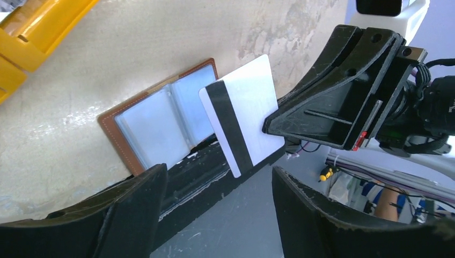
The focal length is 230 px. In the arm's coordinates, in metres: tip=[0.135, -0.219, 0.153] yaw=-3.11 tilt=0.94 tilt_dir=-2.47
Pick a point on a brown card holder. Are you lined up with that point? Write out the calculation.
Brown card holder: pixel (106, 121)
Going straight down, the gripper lands at: (122, 124)
Offset right in the image ≈ -0.013 m
Offset up in the image ≈ 0.004 m
Image right, in the arm's axes = (cos(yaw), sin(yaw)) = (cos(-3.11), sin(-3.11)) = (-1.000, -0.032)
Image up, in the arm's axes = (-sin(yaw), cos(yaw)) = (0.032, -1.000)
Move = offset right × image right + offset up × image up = -0.013 × (-1.000, -0.032) + 0.004 × (0.032, -1.000) = (0.013, -0.004) m
New position = tip + move = (0.135, -0.219) + (0.013, -0.004) = (0.148, -0.223) m
Distance to move = √(0.013² + (-0.004)²) = 0.014 m
Lined up (within 0.02 m)? 0.014 < 0.02, so yes
